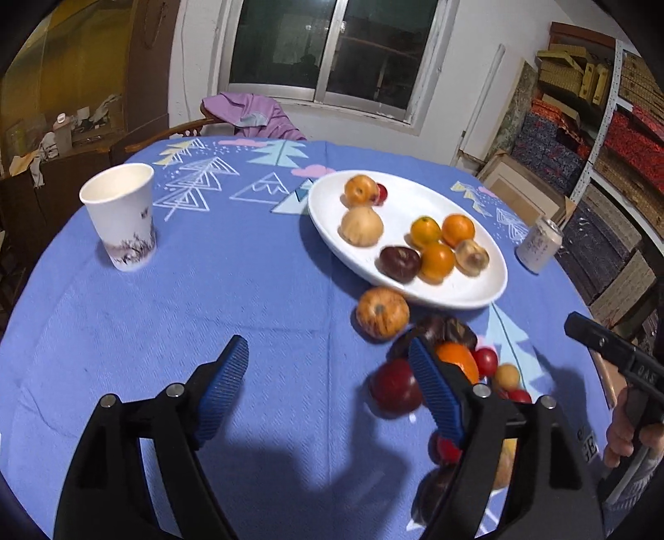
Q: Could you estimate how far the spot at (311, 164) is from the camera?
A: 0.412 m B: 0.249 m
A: A
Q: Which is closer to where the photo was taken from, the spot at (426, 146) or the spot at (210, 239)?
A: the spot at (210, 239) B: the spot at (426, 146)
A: A
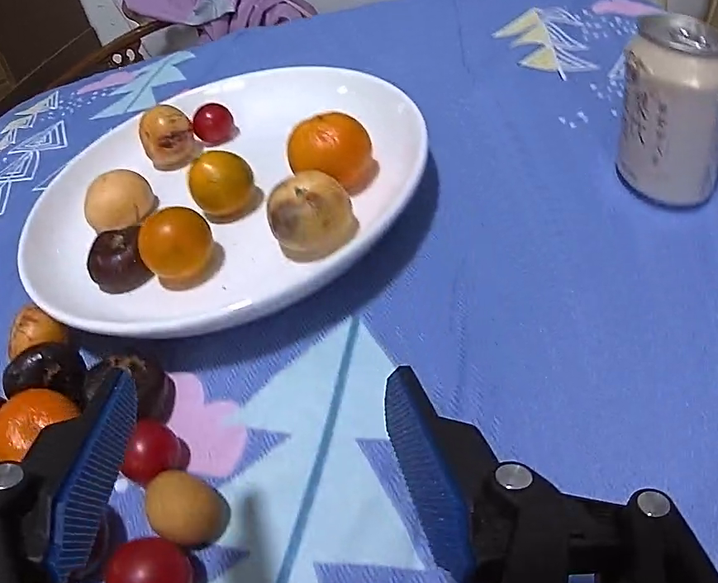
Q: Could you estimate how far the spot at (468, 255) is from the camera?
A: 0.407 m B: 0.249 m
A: B
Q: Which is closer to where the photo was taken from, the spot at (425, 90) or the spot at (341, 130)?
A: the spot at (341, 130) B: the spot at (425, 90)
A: A
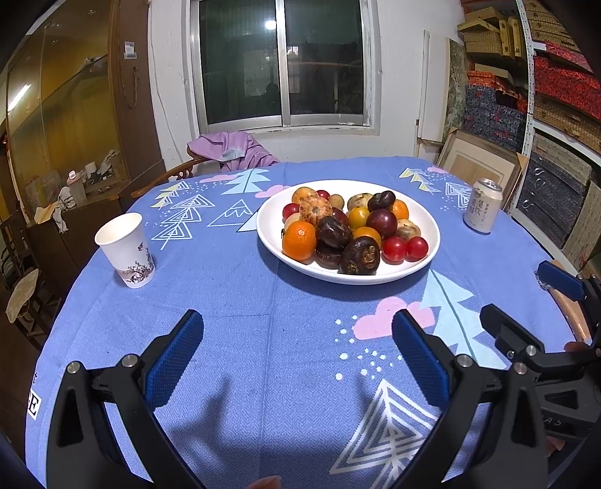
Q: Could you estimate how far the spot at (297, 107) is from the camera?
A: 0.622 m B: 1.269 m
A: B
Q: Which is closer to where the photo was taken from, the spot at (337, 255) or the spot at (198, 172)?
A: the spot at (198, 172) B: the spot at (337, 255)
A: B
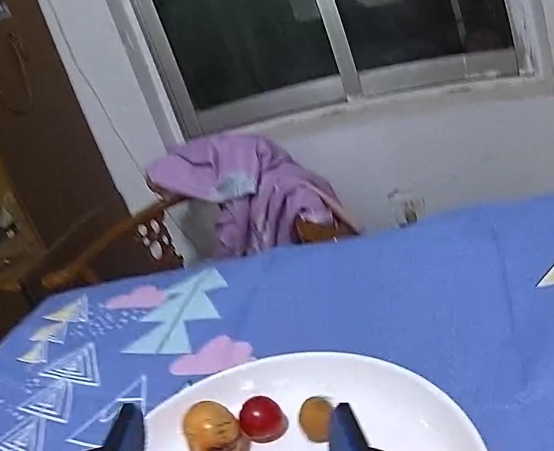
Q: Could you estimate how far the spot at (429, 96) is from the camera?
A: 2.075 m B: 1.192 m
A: B
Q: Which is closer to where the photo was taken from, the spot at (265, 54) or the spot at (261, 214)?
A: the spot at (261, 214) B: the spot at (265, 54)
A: A
